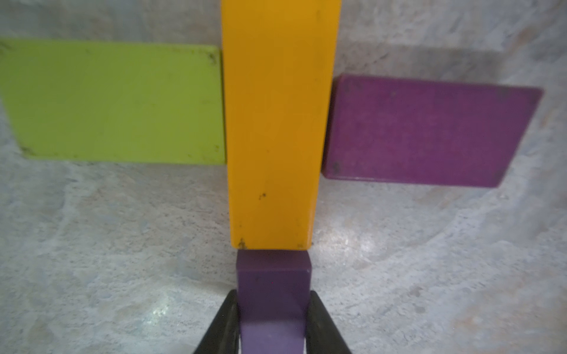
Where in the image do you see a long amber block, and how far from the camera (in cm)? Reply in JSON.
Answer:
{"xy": [275, 122], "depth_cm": 5.6}

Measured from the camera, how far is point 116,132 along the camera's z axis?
0.186 feet

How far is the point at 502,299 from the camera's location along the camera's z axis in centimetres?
10.0

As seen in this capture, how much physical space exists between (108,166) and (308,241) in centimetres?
7.8

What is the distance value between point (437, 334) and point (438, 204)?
0.078 metres

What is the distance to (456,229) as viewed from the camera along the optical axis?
0.282ft

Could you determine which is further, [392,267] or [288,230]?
[392,267]

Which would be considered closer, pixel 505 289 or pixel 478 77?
pixel 478 77

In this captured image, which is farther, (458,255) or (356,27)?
(458,255)

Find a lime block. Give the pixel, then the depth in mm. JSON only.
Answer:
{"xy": [113, 104], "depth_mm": 54}

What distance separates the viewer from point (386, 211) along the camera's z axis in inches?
3.24

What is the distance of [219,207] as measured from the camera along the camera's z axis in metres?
0.081

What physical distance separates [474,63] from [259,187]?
0.260 feet

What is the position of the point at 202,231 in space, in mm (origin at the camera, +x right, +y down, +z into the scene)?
(-31, 18, 84)

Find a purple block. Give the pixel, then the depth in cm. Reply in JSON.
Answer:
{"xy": [273, 275], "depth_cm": 7.3}

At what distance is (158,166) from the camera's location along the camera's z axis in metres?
0.074

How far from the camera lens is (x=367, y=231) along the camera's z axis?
8.5 centimetres

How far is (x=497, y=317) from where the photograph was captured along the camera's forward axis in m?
0.105

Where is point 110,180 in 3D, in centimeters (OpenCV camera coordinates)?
(-6.3, -0.2, 7.6)

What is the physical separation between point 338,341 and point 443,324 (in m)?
0.088
